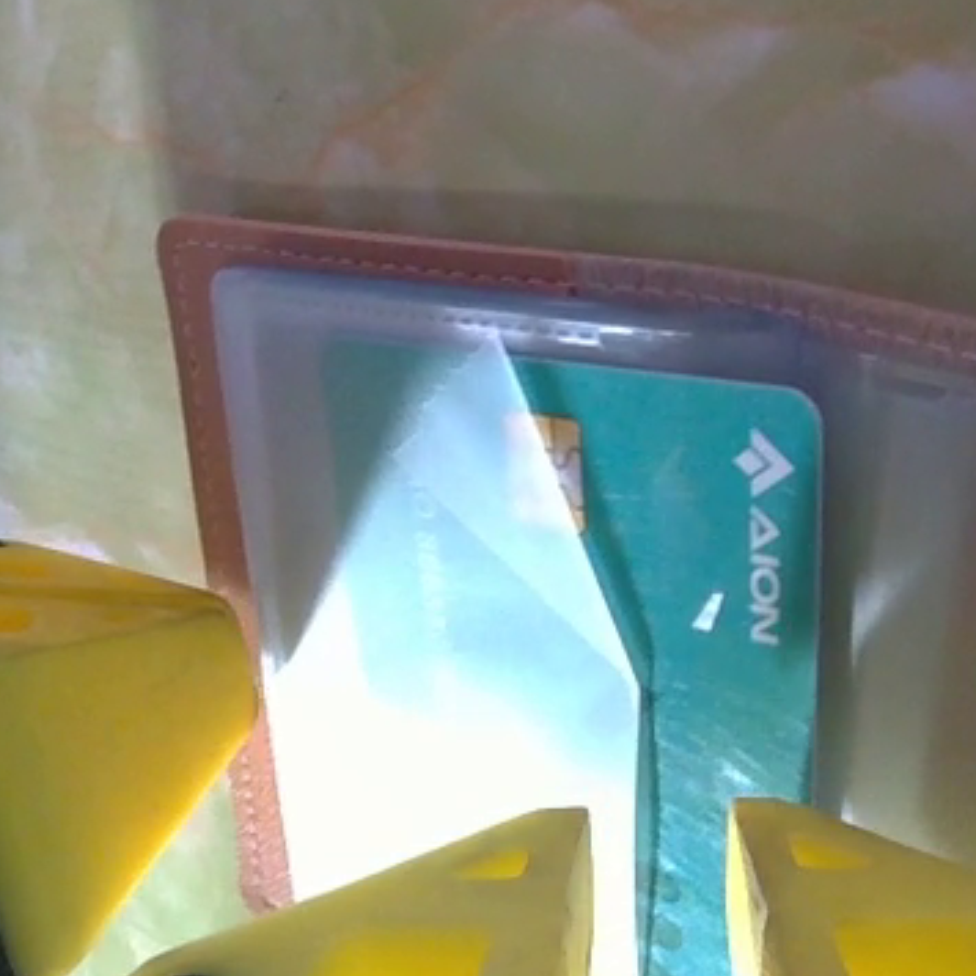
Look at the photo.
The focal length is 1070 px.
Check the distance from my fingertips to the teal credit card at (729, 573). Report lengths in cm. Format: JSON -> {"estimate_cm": 2.5}
